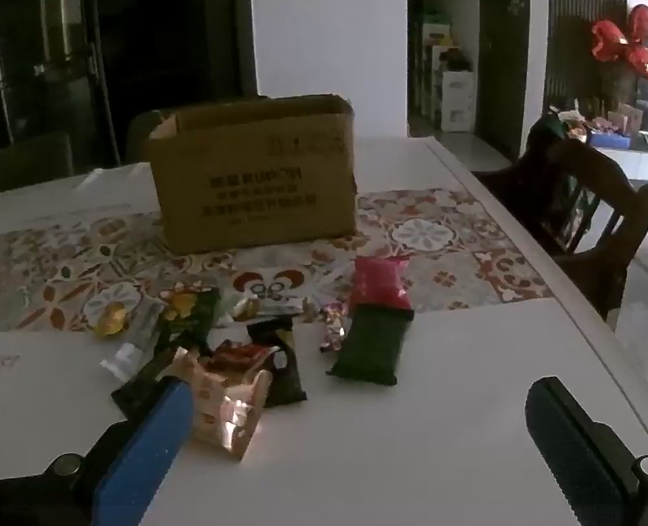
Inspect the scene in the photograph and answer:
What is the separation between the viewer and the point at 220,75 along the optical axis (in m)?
1.550

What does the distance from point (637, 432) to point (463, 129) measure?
12.000 ft

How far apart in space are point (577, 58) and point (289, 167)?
8.462 ft

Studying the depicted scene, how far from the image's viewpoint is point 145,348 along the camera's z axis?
1.105 ft

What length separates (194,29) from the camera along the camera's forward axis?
1.461 meters

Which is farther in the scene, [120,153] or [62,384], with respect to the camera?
[120,153]

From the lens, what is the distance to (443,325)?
13.49 inches

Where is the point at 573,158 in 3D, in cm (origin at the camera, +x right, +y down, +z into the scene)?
(43.3, -18.5, 59.7)

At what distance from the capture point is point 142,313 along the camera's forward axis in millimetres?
372

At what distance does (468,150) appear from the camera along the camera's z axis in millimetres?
3045

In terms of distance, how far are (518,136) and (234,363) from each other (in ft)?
9.651

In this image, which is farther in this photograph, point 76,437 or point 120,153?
point 120,153

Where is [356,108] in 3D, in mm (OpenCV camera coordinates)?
(123, -612, 1522)

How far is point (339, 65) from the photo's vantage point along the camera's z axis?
1427mm

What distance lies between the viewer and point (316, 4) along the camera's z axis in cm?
129.2

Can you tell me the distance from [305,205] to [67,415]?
32.9 cm

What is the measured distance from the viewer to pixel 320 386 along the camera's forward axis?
0.973ft

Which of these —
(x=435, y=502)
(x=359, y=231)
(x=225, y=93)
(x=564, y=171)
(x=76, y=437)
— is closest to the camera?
(x=435, y=502)

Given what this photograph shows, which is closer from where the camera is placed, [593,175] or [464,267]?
[464,267]

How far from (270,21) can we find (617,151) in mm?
2089

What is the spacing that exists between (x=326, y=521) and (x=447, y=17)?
4.407 m

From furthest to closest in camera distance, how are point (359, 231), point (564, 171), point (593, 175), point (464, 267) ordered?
point (564, 171) > point (593, 175) > point (359, 231) > point (464, 267)

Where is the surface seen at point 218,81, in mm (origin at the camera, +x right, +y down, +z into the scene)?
(-459, -763, 1565)
